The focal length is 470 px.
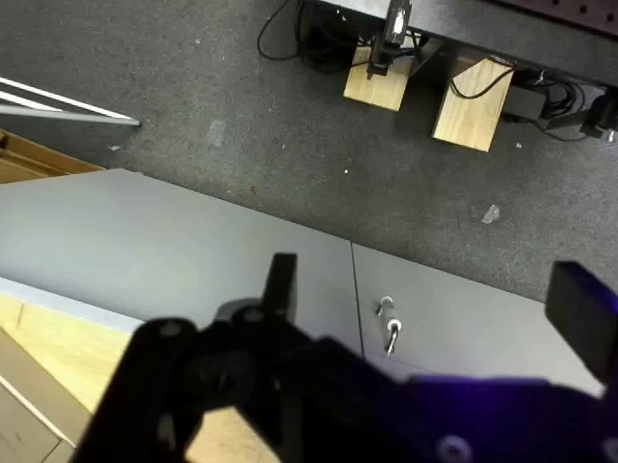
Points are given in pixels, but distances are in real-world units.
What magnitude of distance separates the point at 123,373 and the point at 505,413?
7.7 cm

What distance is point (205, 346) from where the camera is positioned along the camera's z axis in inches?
4.59

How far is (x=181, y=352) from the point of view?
10.9 cm

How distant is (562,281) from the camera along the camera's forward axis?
5.78 inches

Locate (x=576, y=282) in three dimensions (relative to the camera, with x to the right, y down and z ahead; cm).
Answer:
(8.0, 1.5, 13.9)

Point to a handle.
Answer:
(388, 317)

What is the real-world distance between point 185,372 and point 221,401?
0.015m

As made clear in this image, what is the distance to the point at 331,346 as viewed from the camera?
98 mm

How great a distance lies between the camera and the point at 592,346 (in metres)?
0.129

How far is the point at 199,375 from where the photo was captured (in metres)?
0.112

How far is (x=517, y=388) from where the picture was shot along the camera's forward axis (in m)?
0.093

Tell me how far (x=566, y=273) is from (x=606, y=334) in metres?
0.026

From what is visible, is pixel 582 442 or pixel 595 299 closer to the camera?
pixel 582 442

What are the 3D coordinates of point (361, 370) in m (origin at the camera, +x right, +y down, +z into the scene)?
(0.010, 0.027, 0.091)

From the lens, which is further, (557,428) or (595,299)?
(595,299)

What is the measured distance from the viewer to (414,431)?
73mm

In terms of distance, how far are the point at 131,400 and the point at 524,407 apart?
76mm

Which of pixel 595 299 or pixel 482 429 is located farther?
pixel 595 299
